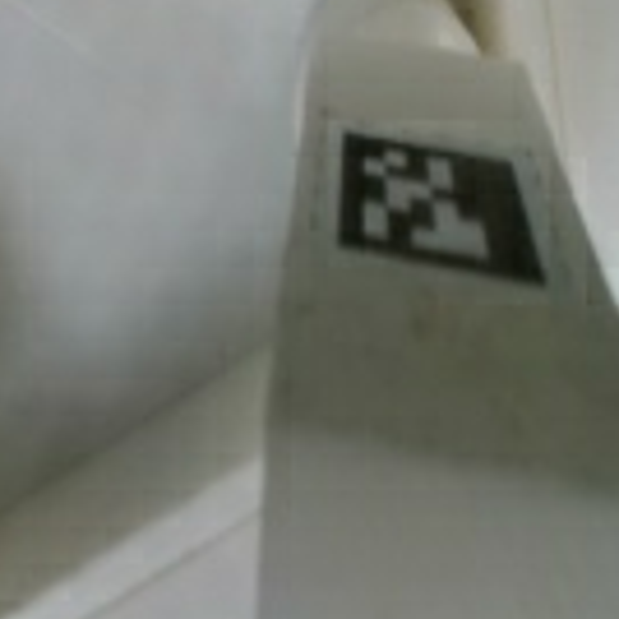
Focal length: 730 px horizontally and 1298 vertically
[request] Work out how much farther the spot at (210, 339) lies from the camera than the spot at (376, 57) does.
[reply] 1.9 inches
[request] What's the as-the-crow-flies distance from the spot at (210, 339) to the spot at (376, 344)?
[reply] 3.8 inches
[request] Identify the one closer to the camera: the spot at (376, 344) or the spot at (247, 127).
[reply] the spot at (376, 344)
[request] Could you estimate how far the spot at (163, 279) is from the camera?
[reply] 5.9 inches
[request] Any idea how far the spot at (219, 538) is from the spot at (247, 127)?
[reply] 1.8 inches
[request] How far back from the lens is the spot at (11, 242)?
[reply] 5.7 inches
